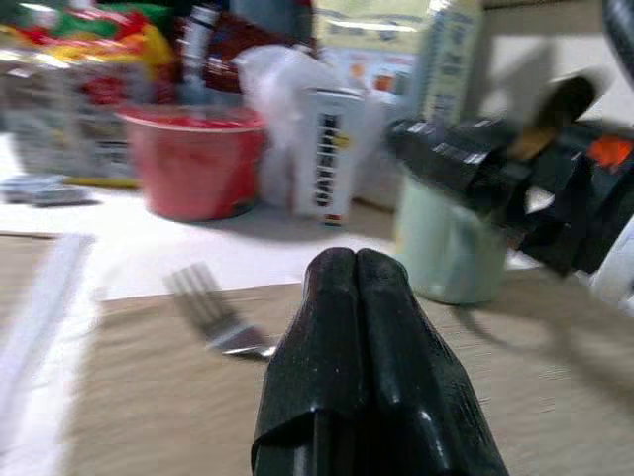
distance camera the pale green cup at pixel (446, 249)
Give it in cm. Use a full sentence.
Seen from the camera, the pale green cup at pixel (446, 249) lies at a depth of 23.8cm.
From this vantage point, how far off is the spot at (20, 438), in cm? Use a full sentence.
Looking through the camera, the spot at (20, 438) is about 15.5cm away.
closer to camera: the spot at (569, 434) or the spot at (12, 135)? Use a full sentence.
Of the two, the spot at (569, 434) and the spot at (12, 135), the one nearest the camera is the spot at (569, 434).
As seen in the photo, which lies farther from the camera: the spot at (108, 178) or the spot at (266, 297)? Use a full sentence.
Seen from the camera, of the spot at (108, 178) and the spot at (266, 297) the further one is the spot at (108, 178).
